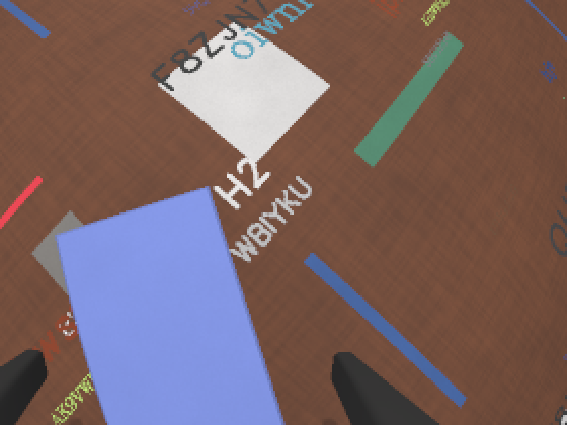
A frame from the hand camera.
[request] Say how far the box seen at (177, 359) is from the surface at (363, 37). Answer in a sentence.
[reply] A straight line from the box seen at (177, 359) to the surface at (363, 37) would be 5.9 in long.
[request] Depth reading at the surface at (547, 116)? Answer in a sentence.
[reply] The surface at (547, 116) has a depth from the camera of 6.6 in.
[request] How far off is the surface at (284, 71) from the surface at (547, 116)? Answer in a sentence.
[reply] The real-world distance between the surface at (547, 116) and the surface at (284, 71) is approximately 5.7 in.
